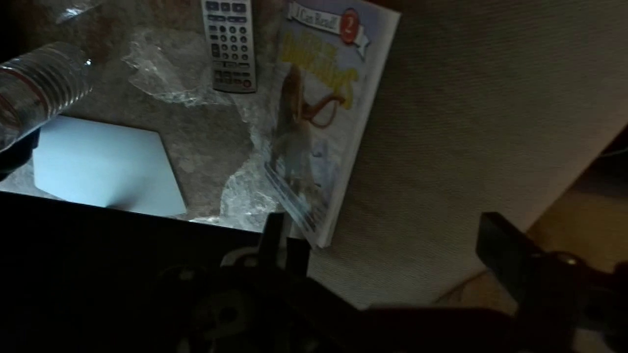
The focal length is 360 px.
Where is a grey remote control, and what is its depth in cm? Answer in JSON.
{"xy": [230, 49], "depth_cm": 39.1}
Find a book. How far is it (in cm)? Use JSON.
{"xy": [324, 117], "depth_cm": 32.7}
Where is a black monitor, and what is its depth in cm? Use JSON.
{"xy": [98, 274], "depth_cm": 36.8}
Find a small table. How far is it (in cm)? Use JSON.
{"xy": [211, 130], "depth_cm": 46.4}
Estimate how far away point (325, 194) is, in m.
0.35
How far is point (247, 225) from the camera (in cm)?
54.0
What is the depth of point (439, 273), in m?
0.36
